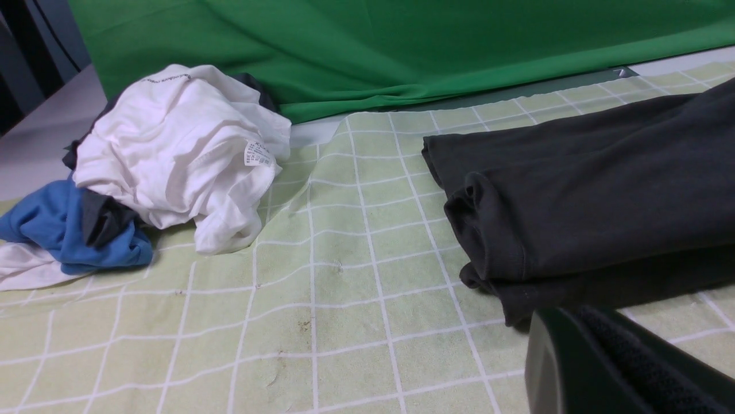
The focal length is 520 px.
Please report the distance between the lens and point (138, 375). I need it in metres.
Depth: 0.328m.

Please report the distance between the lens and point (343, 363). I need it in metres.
Depth: 0.313m.

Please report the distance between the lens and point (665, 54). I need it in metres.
Depth: 0.627m.

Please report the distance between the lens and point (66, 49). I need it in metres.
Depth: 1.065m.

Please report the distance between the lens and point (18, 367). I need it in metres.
Depth: 0.349m.

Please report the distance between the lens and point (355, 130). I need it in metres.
Depth: 0.546m.

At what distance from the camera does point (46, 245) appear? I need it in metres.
Roughly 0.420m from the viewpoint.

